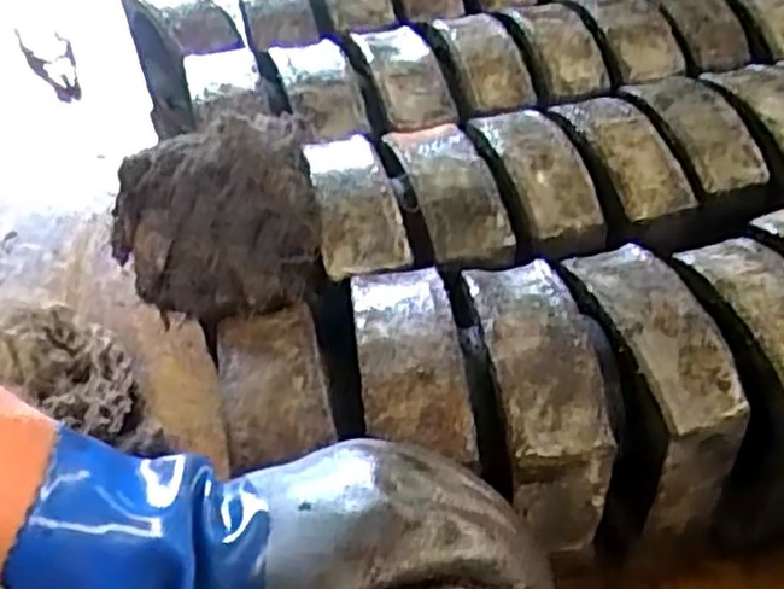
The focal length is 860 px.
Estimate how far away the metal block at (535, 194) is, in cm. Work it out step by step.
Endpoints: (507, 113), (583, 253)
Physical size ≈ 12.4 cm
Apparent size = √((583 - 507)² + (253 - 113)²) = 159 px
Distance from the camera = focal length · physical size / apparent size = 860 · 12.4 / 159 = 67.1 cm
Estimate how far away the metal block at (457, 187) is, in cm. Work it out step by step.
Endpoints: (425, 129), (484, 266)
Physical size ≈ 11.4 cm
Apparent size = √((484 - 425)² + (266 - 129)²) = 149 px
Distance from the camera = focal length · physical size / apparent size = 860 · 11.4 / 149 = 65.8 cm
